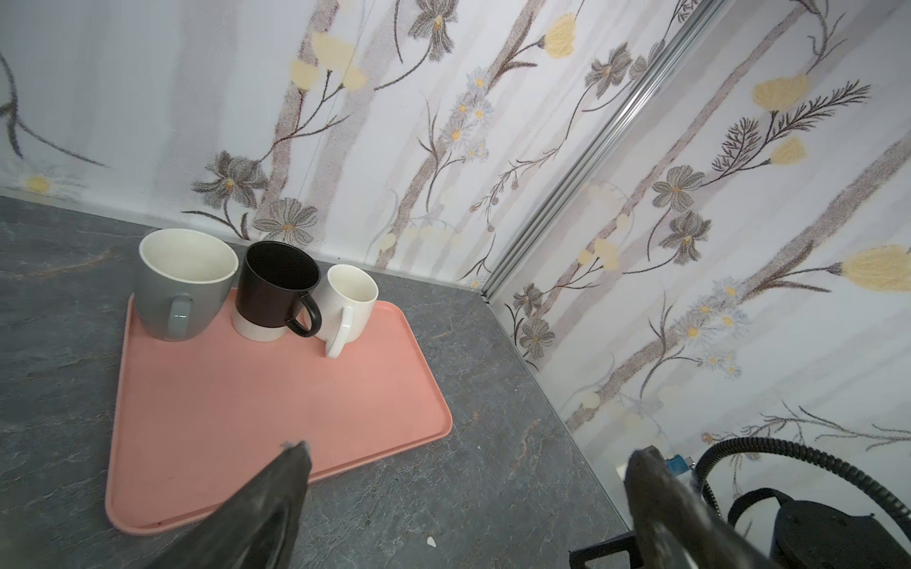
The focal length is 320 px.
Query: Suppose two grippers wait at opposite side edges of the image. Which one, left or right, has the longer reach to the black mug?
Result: right
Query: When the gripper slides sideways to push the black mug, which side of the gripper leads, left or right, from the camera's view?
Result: left
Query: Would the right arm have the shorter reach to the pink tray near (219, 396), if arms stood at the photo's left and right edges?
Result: no
